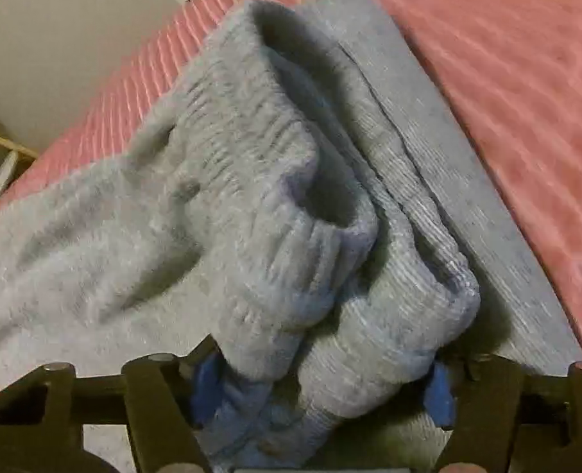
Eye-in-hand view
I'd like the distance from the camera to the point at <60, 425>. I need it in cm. The point at <60, 425> sits about 6.7 centimetres away.
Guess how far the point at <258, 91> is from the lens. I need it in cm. That's 14.6 centimetres.
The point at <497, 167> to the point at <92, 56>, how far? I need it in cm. About 195.1 centimetres apart.
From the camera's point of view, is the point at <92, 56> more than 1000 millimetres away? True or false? True
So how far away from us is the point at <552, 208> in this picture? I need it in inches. Roughly 6.0 inches.
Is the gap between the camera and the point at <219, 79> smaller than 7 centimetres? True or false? False
